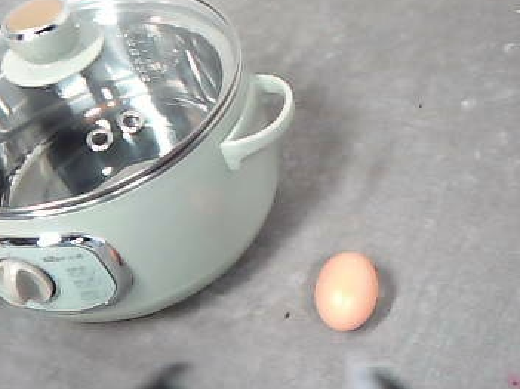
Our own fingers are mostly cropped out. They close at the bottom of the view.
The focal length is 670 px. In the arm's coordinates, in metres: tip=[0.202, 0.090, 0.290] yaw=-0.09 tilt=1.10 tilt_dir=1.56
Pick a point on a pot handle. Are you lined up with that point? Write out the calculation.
Pot handle: pixel (236, 147)
Where the gripper would land if lowered vertically: below the picture
Gap right in the picture ~ -0.053 m
Gap up in the picture ~ 0.257 m
Picture right, in the arm's axes = (cos(yaw), sin(yaw)) = (cos(-0.09), sin(-0.09)) = (0.996, -0.090)
Picture up, in the arm's axes = (-sin(yaw), cos(yaw)) = (0.090, 0.996)
Move = gap right * picture right + gap up * picture up = -0.053 * (0.996, -0.090) + 0.257 * (0.090, 0.996) = (-0.030, 0.261) m
Target = tip + move = (0.202, 0.090) + (-0.030, 0.261) = (0.172, 0.351) m
Distance to move = sqrt((-0.030)**2 + 0.261**2) = 0.263 m
Lined up (within 0.02 m)? 0.263 >= 0.02, so no
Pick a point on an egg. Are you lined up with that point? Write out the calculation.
Egg: pixel (348, 283)
Where the gripper would land if lowered vertically: below the picture
Gap right in the picture ~ 0.009 m
Gap up in the picture ~ 0.204 m
Picture right, in the arm's axes = (cos(yaw), sin(yaw)) = (cos(-0.09), sin(-0.09)) = (0.996, -0.090)
Picture up, in the arm's axes = (-sin(yaw), cos(yaw)) = (0.090, 0.996)
Move = gap right * picture right + gap up * picture up = 0.009 * (0.996, -0.090) + 0.204 * (0.090, 0.996) = (0.027, 0.202) m
Target = tip + move = (0.202, 0.090) + (0.027, 0.202) = (0.229, 0.292) m
Distance to move = sqrt(0.027**2 + 0.202**2) = 0.204 m
Lined up (within 0.02 m)? 0.204 >= 0.02, so no
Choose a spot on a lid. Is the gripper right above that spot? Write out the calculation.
Lid: pixel (91, 90)
Where the gripper would land if lowered vertically: below the picture
Gap right in the picture ~ -0.177 m
Gap up in the picture ~ 0.366 m
Picture right, in the arm's axes = (cos(yaw), sin(yaw)) = (cos(-0.09), sin(-0.09)) = (0.996, -0.090)
Picture up, in the arm's axes = (-sin(yaw), cos(yaw)) = (0.090, 0.996)
Move = gap right * picture right + gap up * picture up = -0.177 * (0.996, -0.090) + 0.366 * (0.090, 0.996) = (-0.143, 0.380) m
Target = tip + move = (0.202, 0.090) + (-0.143, 0.380) = (0.059, 0.470) m
Distance to move = sqrt((-0.143)**2 + 0.380**2) = 0.406 m
Lined up (within 0.02 m)? 0.406 >= 0.02, so no
